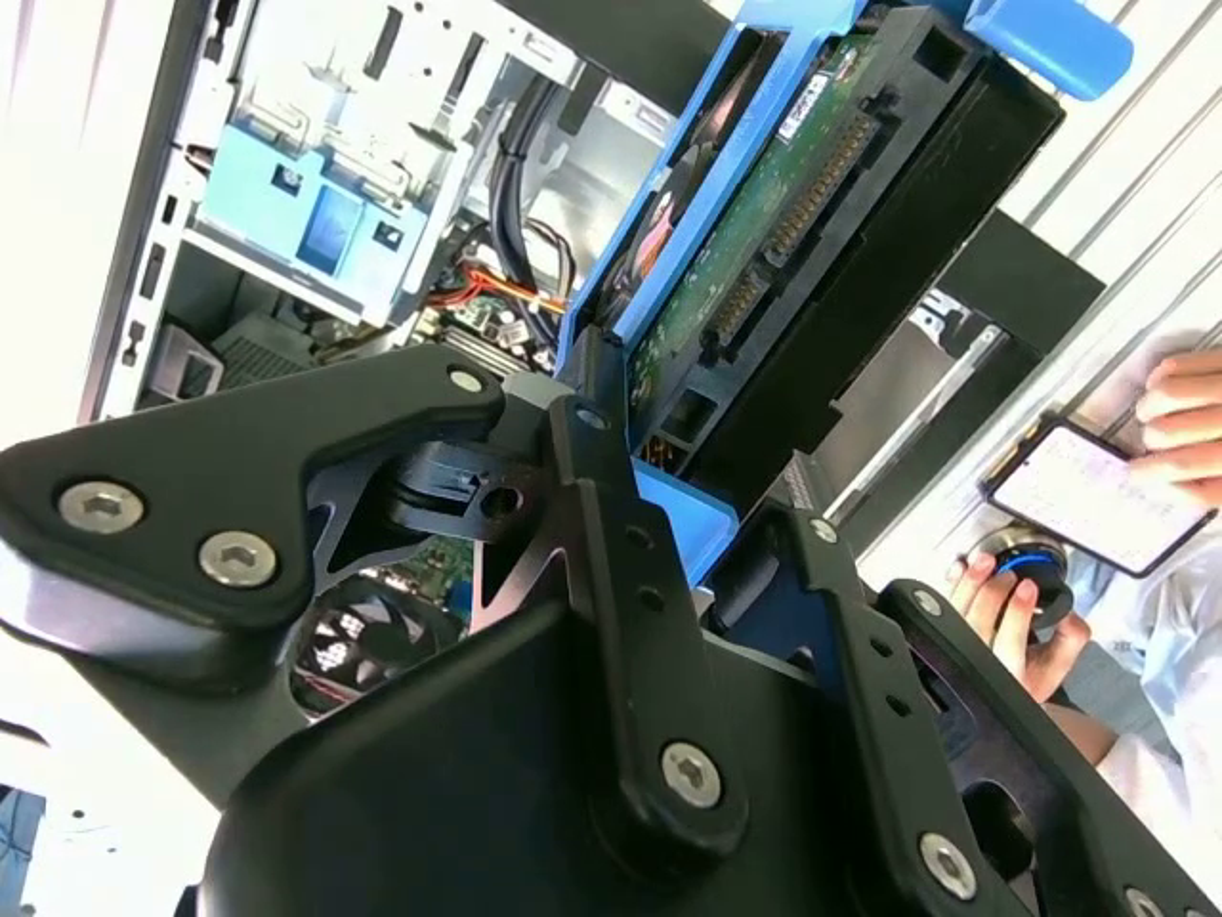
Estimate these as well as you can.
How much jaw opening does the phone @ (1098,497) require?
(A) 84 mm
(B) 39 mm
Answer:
A
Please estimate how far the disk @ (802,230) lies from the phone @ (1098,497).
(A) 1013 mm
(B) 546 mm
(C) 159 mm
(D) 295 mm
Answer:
B
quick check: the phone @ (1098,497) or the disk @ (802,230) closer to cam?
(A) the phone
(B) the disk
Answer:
B
